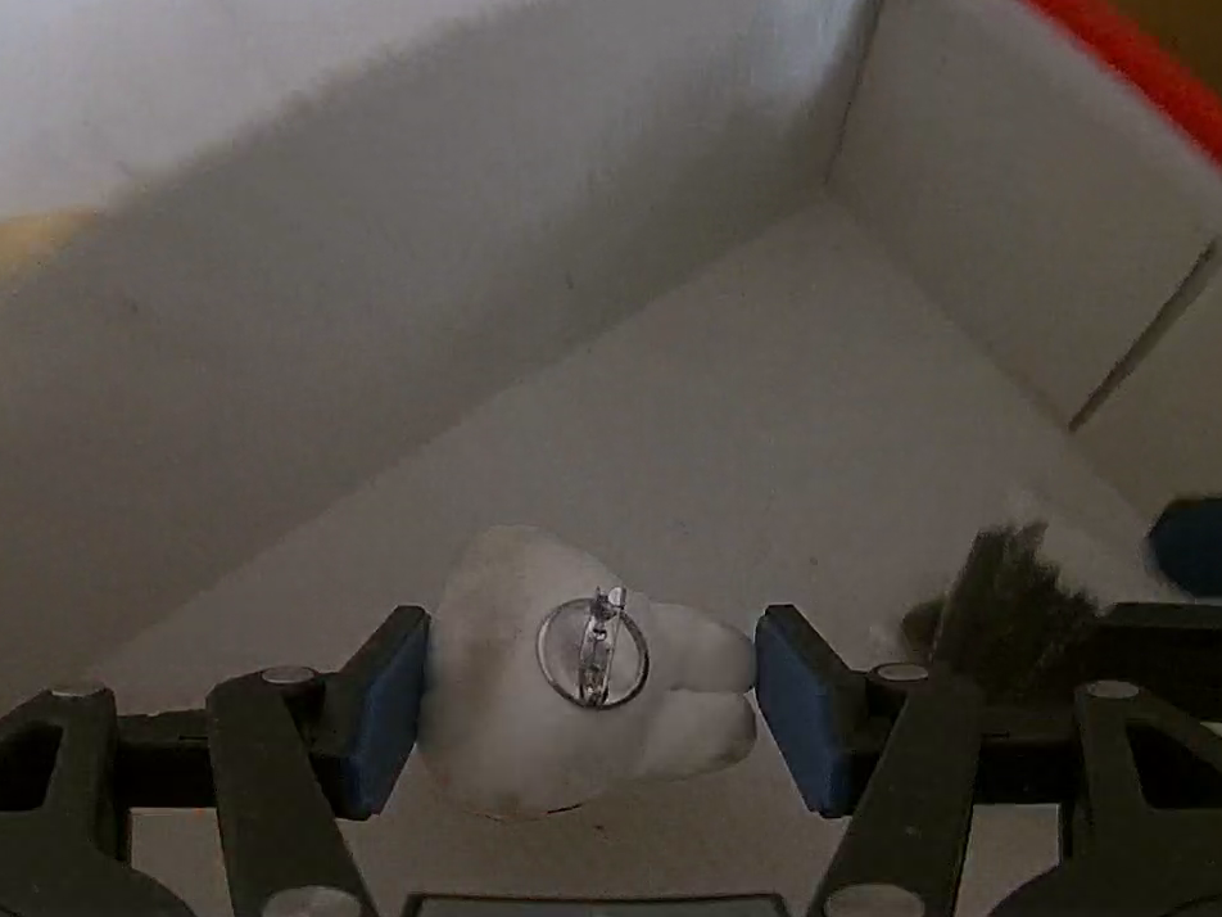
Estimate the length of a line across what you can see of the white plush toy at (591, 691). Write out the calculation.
Actual size: about 3.7 cm
Opposite edges: (579, 806), (606, 566)
Size in the image = sqrt((606 - 579)^2 + (806 - 566)^2) = 242 px
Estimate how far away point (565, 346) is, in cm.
24.3
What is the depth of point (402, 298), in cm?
18.9
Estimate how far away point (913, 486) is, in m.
0.23
